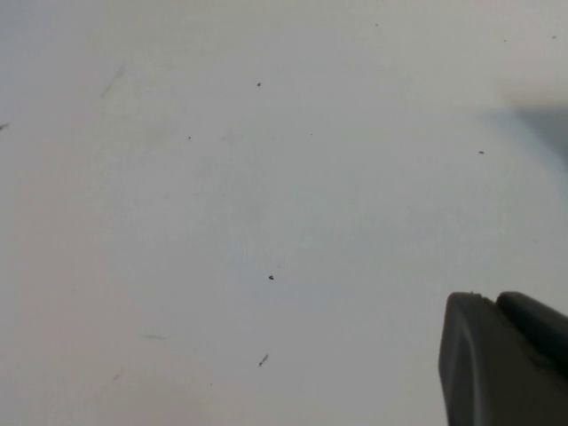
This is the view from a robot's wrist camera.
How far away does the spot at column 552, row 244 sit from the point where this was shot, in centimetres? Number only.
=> 26.0
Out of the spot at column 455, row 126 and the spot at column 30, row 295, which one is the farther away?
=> spot at column 455, row 126
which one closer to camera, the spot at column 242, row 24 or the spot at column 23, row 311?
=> spot at column 23, row 311
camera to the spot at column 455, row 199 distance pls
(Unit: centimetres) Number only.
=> 29.1
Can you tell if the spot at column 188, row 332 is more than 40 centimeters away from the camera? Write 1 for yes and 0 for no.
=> 0
